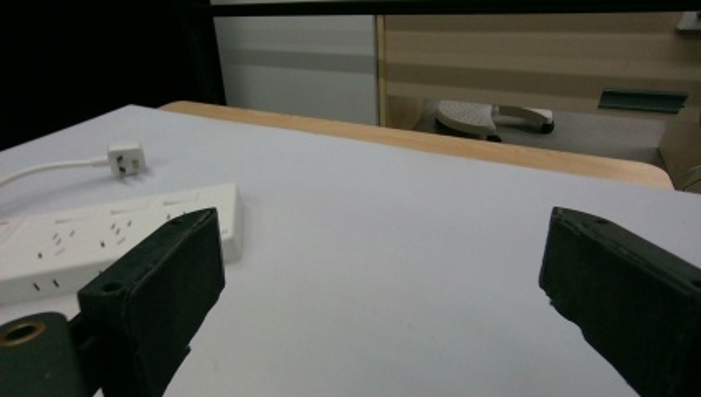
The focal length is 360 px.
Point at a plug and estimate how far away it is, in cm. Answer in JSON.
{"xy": [124, 153], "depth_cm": 40.1}
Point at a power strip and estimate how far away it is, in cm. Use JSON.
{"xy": [61, 245], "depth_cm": 27.6}
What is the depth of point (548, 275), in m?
0.094
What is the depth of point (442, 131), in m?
1.908
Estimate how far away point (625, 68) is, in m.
1.143
